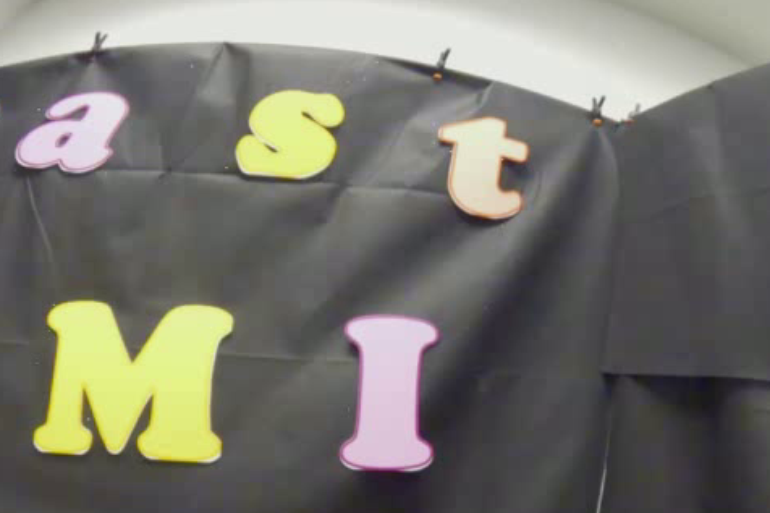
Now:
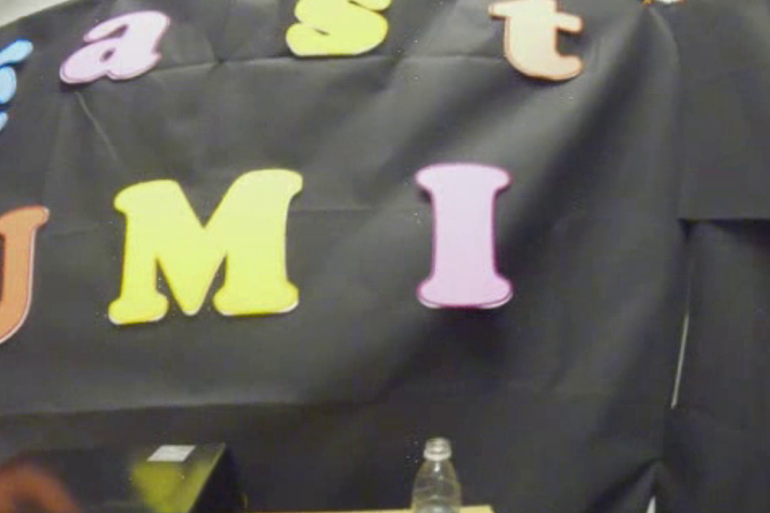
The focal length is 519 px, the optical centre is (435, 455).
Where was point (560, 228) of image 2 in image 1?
[485, 383]
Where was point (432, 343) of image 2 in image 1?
[353, 502]
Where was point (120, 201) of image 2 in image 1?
[53, 318]
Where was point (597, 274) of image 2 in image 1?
[517, 429]
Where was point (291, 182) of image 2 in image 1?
[222, 322]
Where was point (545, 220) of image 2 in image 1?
[472, 374]
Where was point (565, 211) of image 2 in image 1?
[491, 364]
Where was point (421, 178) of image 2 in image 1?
[351, 330]
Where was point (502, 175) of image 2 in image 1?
[430, 330]
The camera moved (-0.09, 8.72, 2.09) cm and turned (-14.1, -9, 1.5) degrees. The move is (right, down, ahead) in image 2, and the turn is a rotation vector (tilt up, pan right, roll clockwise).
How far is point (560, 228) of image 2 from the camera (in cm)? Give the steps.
Same point in image 1: (485, 383)
Lens distortion: too large to triangulate
Estimated depth ≈ 85.4 cm
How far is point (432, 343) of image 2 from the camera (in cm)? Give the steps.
Same point in image 1: (353, 502)
Lens distortion: too large to triangulate
Estimated depth ≈ 88.4 cm
